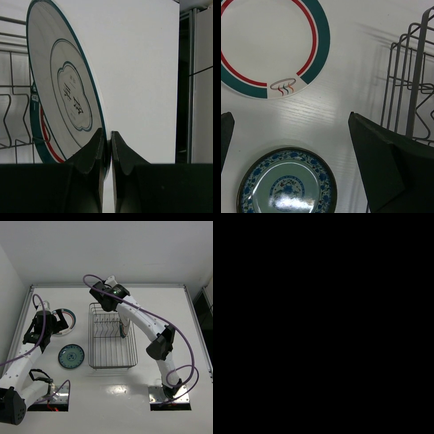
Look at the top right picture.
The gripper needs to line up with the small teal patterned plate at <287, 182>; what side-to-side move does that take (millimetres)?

10 millimetres to the left

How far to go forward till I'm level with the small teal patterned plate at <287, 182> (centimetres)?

0.6 centimetres

